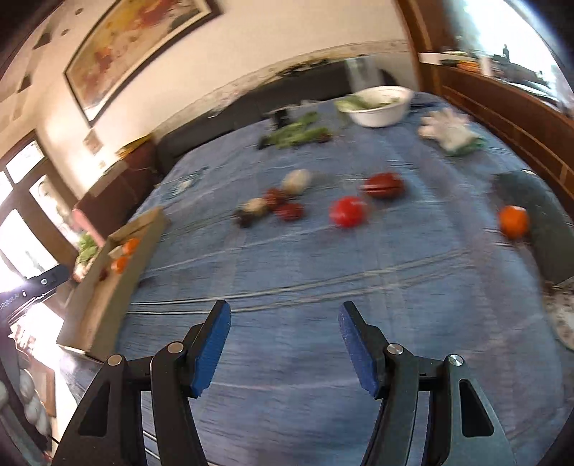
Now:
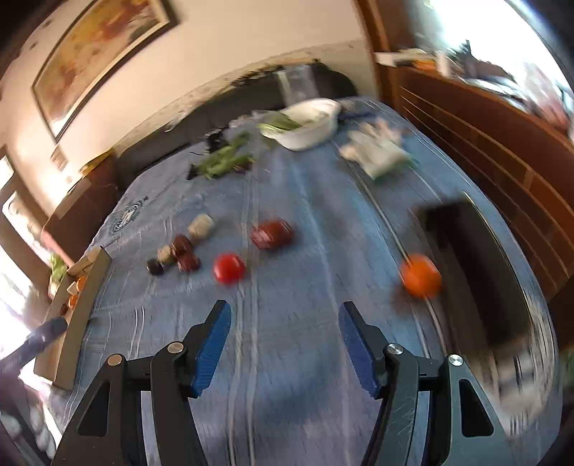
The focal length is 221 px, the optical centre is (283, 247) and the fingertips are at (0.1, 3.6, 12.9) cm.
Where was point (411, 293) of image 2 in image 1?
[511, 236]
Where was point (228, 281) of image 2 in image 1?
[351, 224]
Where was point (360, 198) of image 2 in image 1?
[451, 166]
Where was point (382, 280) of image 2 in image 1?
[490, 226]
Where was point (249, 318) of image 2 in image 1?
[383, 258]
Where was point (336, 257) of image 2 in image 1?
[448, 209]
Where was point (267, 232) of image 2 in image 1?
[381, 184]
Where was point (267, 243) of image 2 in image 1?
[383, 193]
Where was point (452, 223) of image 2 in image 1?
[525, 190]
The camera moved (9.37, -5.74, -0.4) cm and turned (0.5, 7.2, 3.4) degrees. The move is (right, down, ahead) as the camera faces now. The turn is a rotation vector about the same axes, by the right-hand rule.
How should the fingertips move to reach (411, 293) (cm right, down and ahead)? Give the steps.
Match in image 1: (511, 236)
Lens distortion: too large to triangulate
Depth ≈ 14.7 cm
Right of the camera ≈ 9.9 cm
Down from the camera ≈ 3.5 cm
From the fingertips = (right, down, depth) − fingertips = (9.9, 3.5, 14.7) − (0.1, 3.6, 12.9) = (9.8, -0.1, 1.8) cm
Would closing now pinch that exact spot? no
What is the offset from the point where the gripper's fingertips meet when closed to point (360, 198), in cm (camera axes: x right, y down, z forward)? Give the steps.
Match in image 1: (451, 166)
Lens distortion: too large to triangulate
Depth ≈ 23.9 cm
Right of the camera ≈ 8.9 cm
Down from the camera ≈ -5.7 cm
From the fingertips = (right, down, depth) − fingertips = (8.9, -5.7, 23.9) − (0.1, 3.6, 12.9) = (8.8, -9.3, 11.0) cm
Would closing now pinch that exact spot? no
